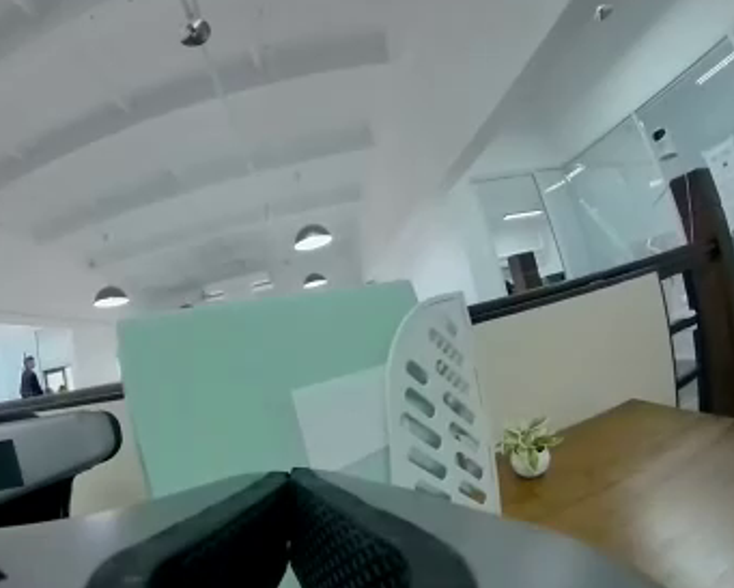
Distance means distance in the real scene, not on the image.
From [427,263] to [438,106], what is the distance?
207.9 centimetres

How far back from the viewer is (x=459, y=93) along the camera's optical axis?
87.34 inches

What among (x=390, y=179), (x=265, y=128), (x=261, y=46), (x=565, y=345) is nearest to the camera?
(x=565, y=345)

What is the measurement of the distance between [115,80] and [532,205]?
15.284 feet

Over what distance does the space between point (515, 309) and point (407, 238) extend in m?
4.092

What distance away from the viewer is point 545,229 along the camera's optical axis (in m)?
3.879

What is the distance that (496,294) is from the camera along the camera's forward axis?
3.277m

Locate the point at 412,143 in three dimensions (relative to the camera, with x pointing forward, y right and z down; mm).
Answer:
(3250, 499, -1539)

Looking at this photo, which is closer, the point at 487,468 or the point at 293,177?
the point at 487,468

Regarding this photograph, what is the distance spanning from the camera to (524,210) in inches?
150.45

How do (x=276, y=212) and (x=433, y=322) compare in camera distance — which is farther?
(x=276, y=212)

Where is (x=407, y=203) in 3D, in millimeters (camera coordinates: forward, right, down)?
(3847, 498, -1063)

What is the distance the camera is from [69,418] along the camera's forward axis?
0.292 ft

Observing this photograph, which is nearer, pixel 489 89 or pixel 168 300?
pixel 489 89

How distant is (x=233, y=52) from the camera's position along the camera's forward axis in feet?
8.044

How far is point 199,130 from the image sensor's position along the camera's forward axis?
3.154 m

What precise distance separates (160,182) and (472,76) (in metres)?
3.889

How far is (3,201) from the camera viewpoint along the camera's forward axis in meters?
2.466

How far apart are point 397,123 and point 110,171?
347.8 cm

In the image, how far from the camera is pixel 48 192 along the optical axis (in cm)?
282.0

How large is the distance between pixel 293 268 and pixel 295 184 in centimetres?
236.9

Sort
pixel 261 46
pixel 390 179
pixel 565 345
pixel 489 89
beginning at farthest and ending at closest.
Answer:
pixel 390 179, pixel 261 46, pixel 489 89, pixel 565 345

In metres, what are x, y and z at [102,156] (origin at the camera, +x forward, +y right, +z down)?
(2.819, -2.959, -1.669)
